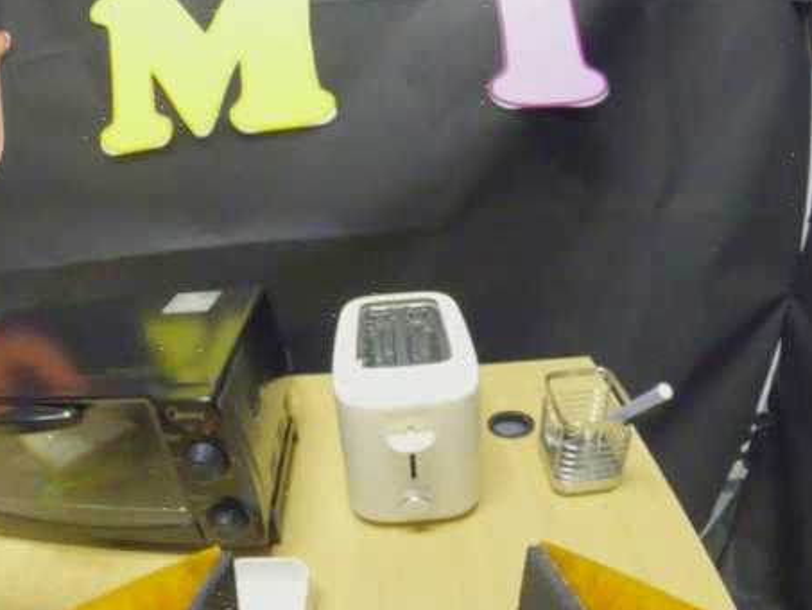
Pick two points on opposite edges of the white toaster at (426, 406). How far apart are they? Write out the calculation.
Actual span ≈ 11.8 cm
Opposite edges: (338, 413), (479, 403)
Span in pixels = √((479 − 338)² + (413 − 403)²) = 141 px
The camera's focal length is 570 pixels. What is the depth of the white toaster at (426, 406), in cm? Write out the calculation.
Depth = focal length × actual span / span in pixels = 570 × 11.8 / 141 = 47.7 cm
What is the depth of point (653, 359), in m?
0.844
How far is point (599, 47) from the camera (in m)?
0.641
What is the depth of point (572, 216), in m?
0.758
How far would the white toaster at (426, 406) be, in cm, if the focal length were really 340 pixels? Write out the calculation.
Depth = focal length × actual span / span in pixels = 340 × 11.8 / 141 = 28.5 cm
